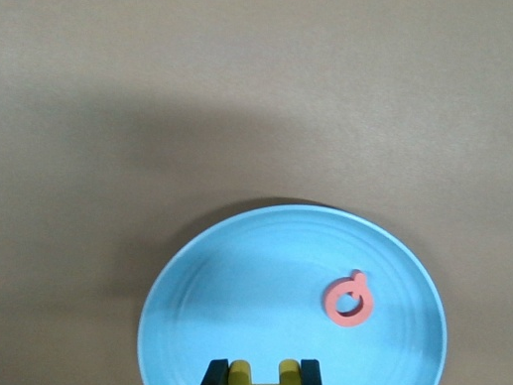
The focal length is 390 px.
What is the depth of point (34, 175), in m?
0.23
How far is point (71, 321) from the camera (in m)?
0.26
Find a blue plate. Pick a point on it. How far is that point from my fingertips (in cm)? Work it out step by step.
Where the fingertips would meet: at (264, 378), depth ≈ 16.4 cm
Blue plate: at (238, 296), depth ≈ 25.3 cm
Forward = object depth − fingertip depth = 25.3 − 16.4 = 8.9 cm
Right of the fingertips ≈ -2.3 cm
Down from the fingertips ≈ -2.2 cm
Total distance = √(forward² + right² + down²) = √(8.9² + (-2.3)² + (-2.2)²) = 9.5 cm
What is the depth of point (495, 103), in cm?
23.5
